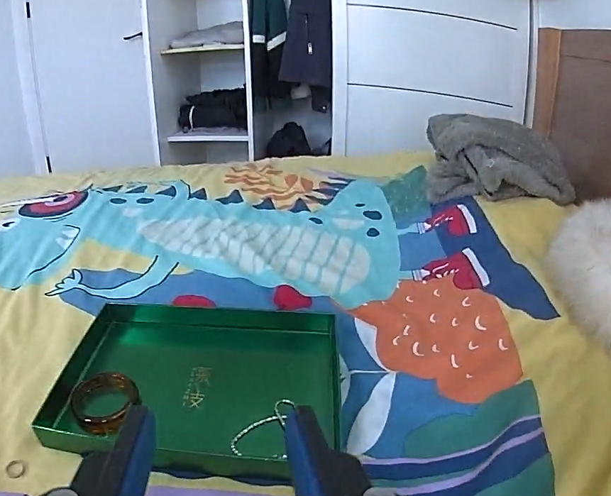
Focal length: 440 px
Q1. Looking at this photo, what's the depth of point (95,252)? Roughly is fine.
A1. About 0.72 m

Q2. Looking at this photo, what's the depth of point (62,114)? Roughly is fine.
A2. About 2.23 m

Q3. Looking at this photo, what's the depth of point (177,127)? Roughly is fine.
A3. About 1.81 m

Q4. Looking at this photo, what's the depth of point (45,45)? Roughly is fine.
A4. About 2.04 m

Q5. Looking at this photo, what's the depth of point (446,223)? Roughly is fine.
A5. About 0.76 m

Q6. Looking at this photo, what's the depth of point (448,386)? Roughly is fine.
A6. About 0.43 m

